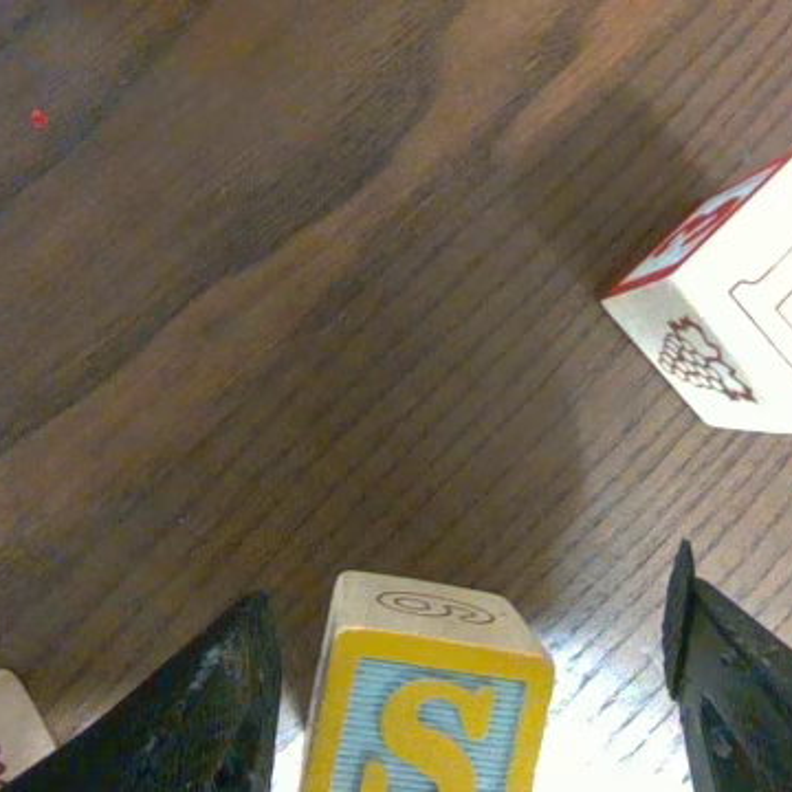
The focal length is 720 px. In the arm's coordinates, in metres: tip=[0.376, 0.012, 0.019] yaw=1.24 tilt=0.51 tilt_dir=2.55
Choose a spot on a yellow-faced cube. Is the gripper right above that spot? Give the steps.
Yellow-faced cube: pixel (430, 711)
Going straight down, the gripper lands at: (462, 654)
Offset right in the picture ≈ -0.004 m
Offset up in the picture ≈ -0.006 m
Picture right, in the arm's axes = (cos(yaw), sin(yaw)) = (cos(1.24), sin(1.24)) = (0.325, 0.946)
Picture up, in the arm's axes = (-sin(yaw), cos(yaw)) = (-0.946, 0.325)
Move = offset right × picture right + offset up × picture up = -0.004 × (0.325, 0.946) + (-0.006) × (-0.946, 0.325) = (0.004, -0.006) m
New position = tip + move = (0.376, 0.012) + (0.004, -0.006) = (0.380, 0.006) m
Distance to move = √(0.004² + (-0.006)²) = 0.007 m
Lined up (within 0.02 m)? 0.007 < 0.02, so yes
